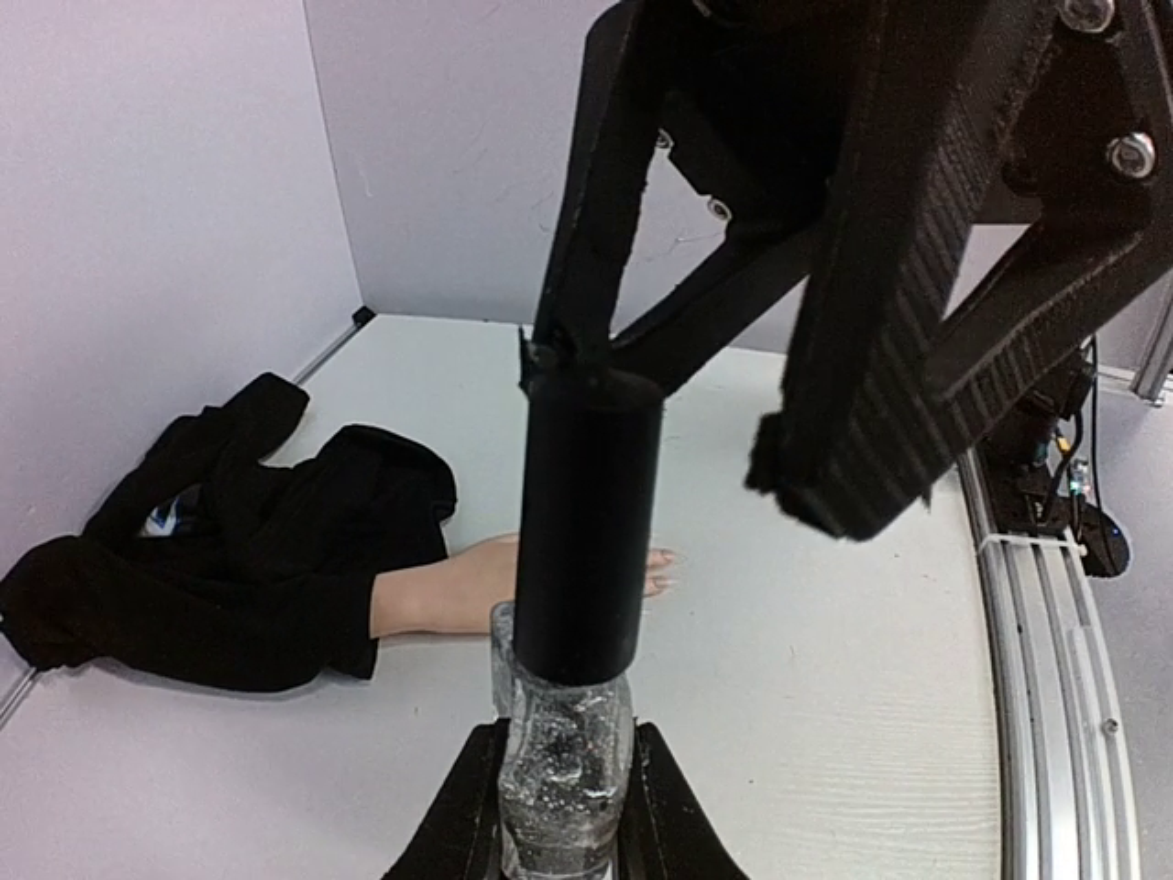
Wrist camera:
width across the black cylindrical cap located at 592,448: 1.4 cm
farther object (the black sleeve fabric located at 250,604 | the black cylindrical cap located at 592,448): the black sleeve fabric
